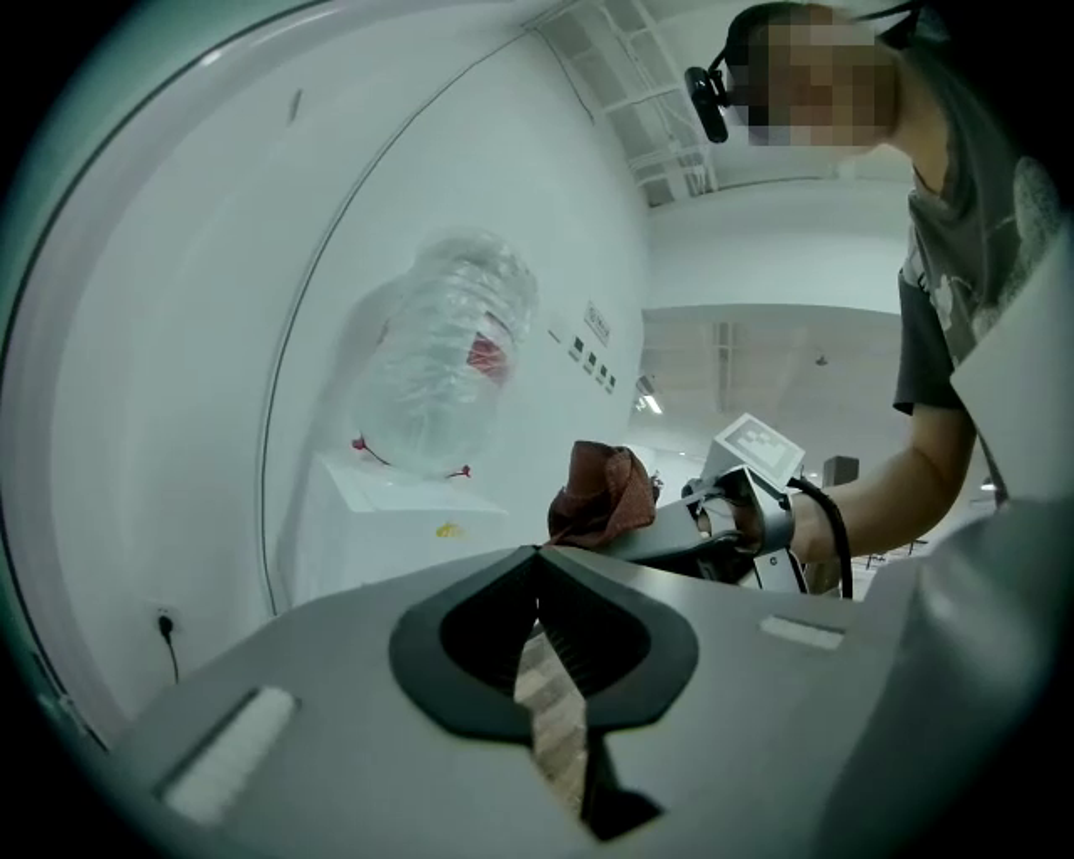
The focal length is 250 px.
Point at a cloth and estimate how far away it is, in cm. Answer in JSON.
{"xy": [606, 499], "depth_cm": 15.7}
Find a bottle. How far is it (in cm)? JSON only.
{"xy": [438, 371], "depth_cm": 35.2}
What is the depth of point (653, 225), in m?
1.723
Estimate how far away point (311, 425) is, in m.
0.400
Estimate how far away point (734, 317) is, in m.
1.335
